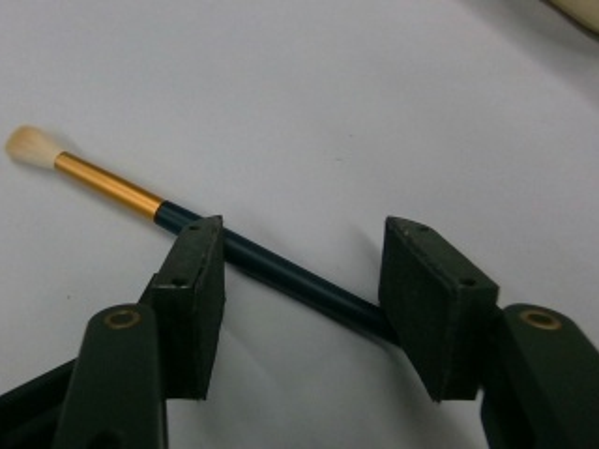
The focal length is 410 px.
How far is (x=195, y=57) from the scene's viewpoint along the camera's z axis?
0.443 ft

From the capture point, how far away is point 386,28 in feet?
0.473

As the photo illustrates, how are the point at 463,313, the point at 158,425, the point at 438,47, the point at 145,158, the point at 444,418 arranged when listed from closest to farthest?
the point at 158,425 → the point at 463,313 → the point at 444,418 → the point at 145,158 → the point at 438,47

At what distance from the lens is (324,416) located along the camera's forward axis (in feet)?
0.316

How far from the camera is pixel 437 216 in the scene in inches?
4.63

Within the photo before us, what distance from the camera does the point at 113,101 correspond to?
0.126 meters

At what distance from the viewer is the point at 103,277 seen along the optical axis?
0.105 m

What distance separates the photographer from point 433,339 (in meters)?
0.073

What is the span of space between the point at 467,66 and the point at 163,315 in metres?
0.127

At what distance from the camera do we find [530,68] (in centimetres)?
14.1

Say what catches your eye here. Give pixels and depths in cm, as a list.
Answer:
- brush [154,206]: 11.0 cm

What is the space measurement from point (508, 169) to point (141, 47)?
0.408 ft

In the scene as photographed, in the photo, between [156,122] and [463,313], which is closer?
[463,313]

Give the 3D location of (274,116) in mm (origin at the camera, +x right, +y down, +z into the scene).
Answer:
(-8, -34, 127)

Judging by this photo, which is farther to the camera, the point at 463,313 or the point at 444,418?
the point at 444,418

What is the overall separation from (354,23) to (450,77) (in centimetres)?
3.8

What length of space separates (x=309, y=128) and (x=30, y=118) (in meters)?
0.088

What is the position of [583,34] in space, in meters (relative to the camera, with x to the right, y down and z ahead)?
(0.098, -0.066, 0.148)
